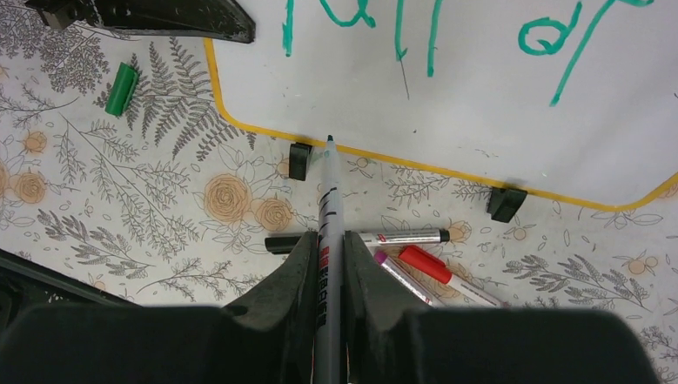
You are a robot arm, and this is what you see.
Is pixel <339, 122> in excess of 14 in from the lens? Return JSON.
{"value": false}
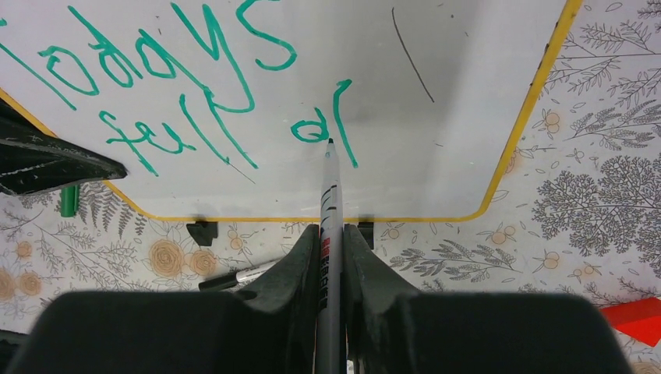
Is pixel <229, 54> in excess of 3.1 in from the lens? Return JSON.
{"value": true}
